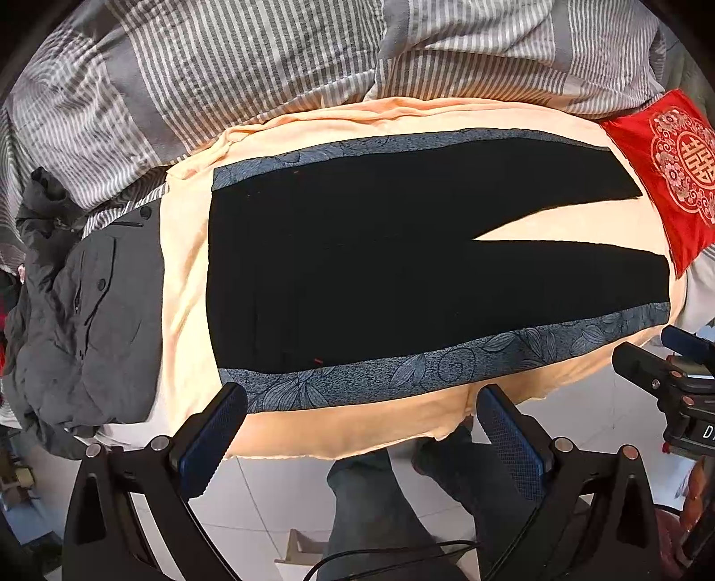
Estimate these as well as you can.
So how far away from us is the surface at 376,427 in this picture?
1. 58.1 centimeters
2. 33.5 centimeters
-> 2. 33.5 centimeters
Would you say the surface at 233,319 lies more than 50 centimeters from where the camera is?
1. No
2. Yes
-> 1. No
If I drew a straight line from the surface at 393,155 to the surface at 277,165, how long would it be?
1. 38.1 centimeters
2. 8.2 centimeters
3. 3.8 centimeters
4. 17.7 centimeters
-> 4. 17.7 centimeters
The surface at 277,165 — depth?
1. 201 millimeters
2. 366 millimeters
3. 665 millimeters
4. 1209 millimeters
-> 2. 366 millimeters
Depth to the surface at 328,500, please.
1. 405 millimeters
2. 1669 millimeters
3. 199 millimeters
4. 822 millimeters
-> 4. 822 millimeters
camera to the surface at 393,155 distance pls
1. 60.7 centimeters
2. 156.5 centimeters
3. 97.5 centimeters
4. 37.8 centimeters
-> 4. 37.8 centimeters
